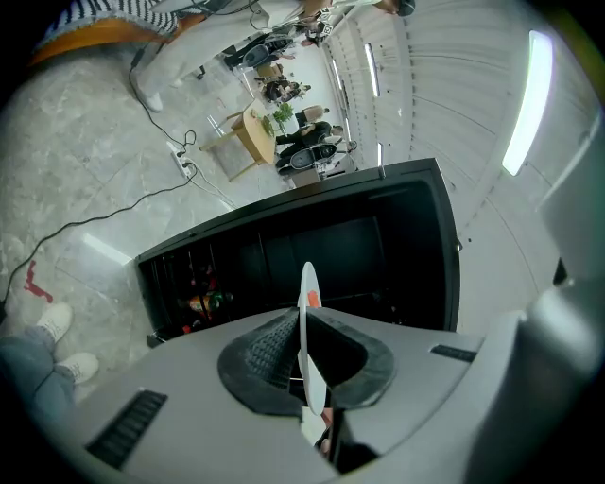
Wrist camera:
Q: Which of the point at (198, 199) or the point at (287, 316) is the shorter distance from the camera?
A: point at (287, 316)
Q: Give me the depth of the point at (395, 307). [m] Just the number.
A: 0.268
Q: From where this photo was taken, how far away is the point at (412, 152) in m? Just the number.
A: 2.209
Q: At what distance from the camera does the point at (402, 136) appear in m? Just the number.
A: 2.293
Q: What's the z-distance of the point at (349, 196) from the camera in m? Just the number.
A: 0.204
